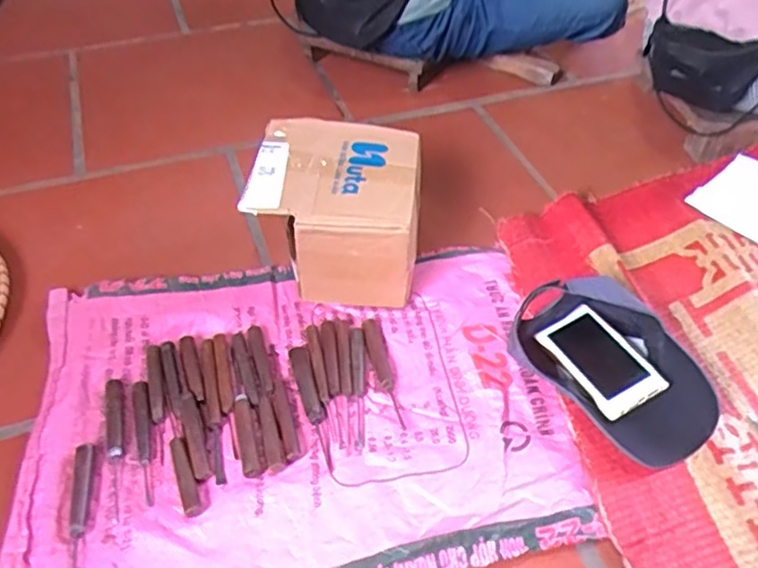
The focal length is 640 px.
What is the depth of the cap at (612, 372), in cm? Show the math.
Edge pixels: (532, 290), (707, 441)
Physical size ~ 29.5 cm
Size in the image = sqrt((707 - 532)**2 + (441 - 290)**2) = 231 px
Depth = focal length * physical size / size in the image = 640 * 29.5 / 231 = 81.7 cm
